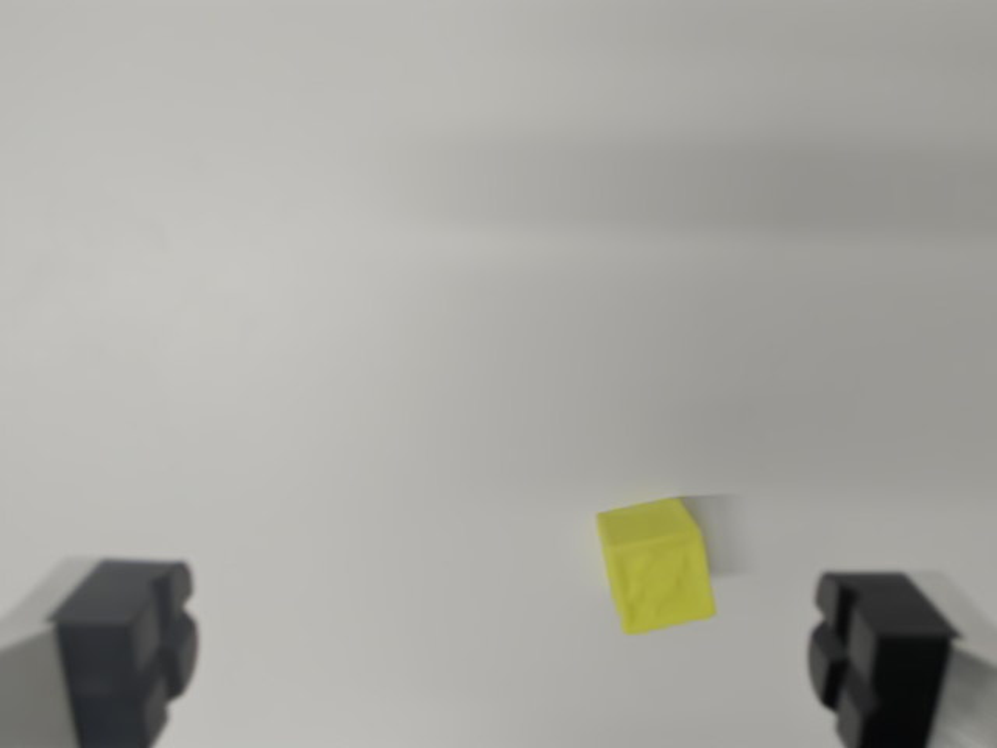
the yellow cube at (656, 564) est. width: 5.7 centimeters
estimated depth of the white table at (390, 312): 46.8 centimeters
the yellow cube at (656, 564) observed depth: 45.0 centimeters
